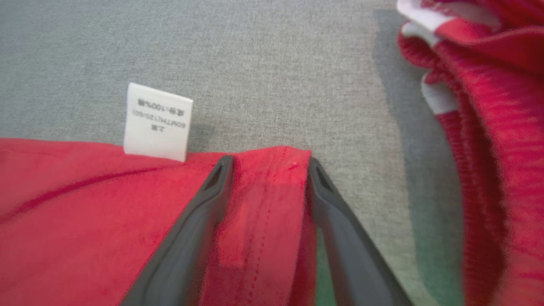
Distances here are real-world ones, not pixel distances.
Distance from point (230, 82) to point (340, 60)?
2.4 in
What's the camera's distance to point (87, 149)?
4.3 in
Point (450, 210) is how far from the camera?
3.3 in
